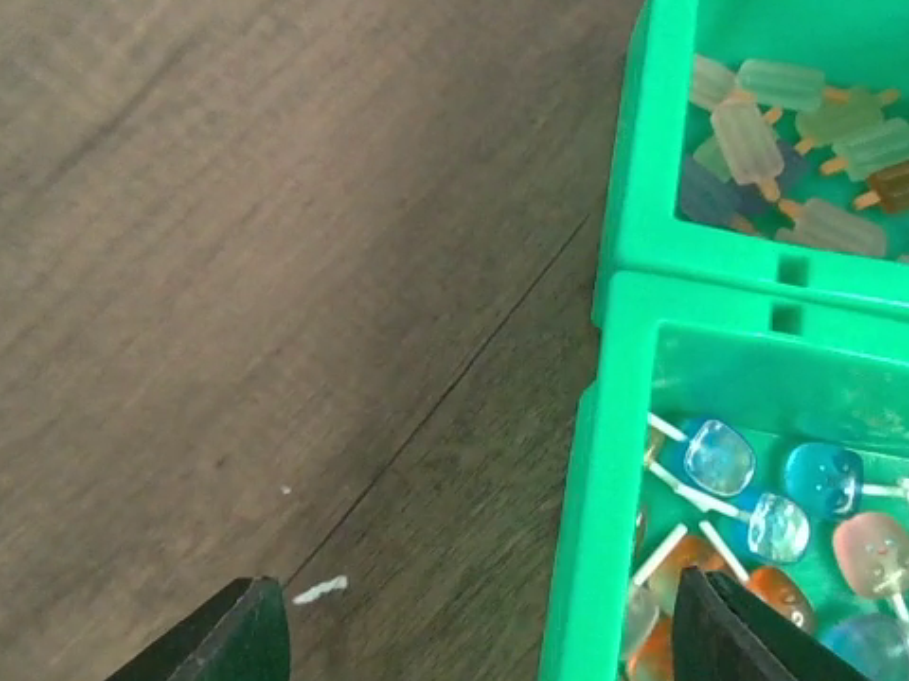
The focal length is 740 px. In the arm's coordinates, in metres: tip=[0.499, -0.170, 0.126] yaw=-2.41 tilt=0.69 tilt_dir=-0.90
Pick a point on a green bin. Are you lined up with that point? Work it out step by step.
Green bin: pixel (792, 369)
Spot straight below the gripper: (463, 578)
Error right in the image ≈ 0.069 m
Error up in the image ≈ 0.044 m
Image right, in the arm's axes = (cos(yaw), sin(yaw)) = (cos(-2.41), sin(-2.41)) = (-0.744, -0.668)
Image up, in the arm's axes = (-sin(yaw), cos(yaw)) = (0.668, -0.744)
Move = error right × image right + error up × image up = 0.069 × (-0.744, -0.668) + 0.044 × (0.668, -0.744) = (-0.022, -0.079) m
New position = tip + move = (0.499, -0.170) + (-0.022, -0.079) = (0.477, -0.249) m
Length of the move = √((-0.022)² + (-0.079)²) = 0.082 m
Lined up (within 0.02 m)? 0.082 ≥ 0.02, so no
